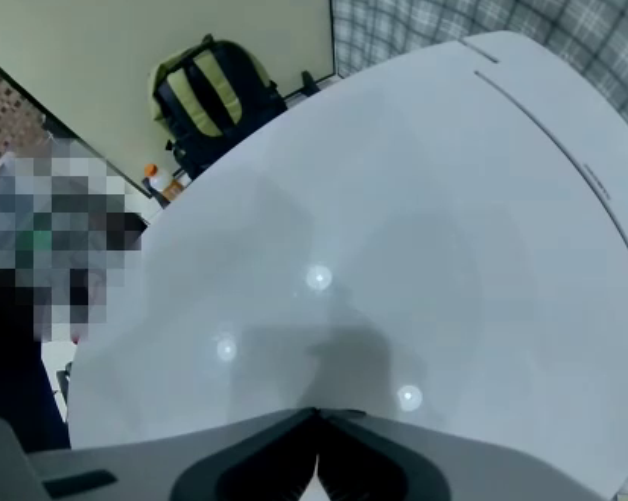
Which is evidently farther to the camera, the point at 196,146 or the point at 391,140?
the point at 196,146

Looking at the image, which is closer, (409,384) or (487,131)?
(409,384)

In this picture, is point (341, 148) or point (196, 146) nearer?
point (341, 148)

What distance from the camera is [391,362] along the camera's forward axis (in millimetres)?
104

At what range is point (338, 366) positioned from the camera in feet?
0.34

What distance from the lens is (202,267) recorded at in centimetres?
12.8

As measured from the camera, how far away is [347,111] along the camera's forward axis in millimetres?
147

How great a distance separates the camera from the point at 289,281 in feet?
0.39

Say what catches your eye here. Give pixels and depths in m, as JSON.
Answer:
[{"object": "toilet lid", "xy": [437, 199], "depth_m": 0.120}]

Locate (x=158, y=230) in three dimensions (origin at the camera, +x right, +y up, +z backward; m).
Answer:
(-0.105, 0.017, -0.141)

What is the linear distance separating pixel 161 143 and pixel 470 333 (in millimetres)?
837

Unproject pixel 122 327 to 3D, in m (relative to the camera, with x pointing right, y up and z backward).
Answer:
(-0.134, -0.048, -0.127)

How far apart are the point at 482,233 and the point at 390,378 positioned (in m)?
0.10

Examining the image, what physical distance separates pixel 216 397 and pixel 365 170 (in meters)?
0.16

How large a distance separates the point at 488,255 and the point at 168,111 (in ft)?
2.13

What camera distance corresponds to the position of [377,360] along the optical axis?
10.5 cm

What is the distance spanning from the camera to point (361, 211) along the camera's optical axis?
124 mm

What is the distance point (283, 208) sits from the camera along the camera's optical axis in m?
0.13
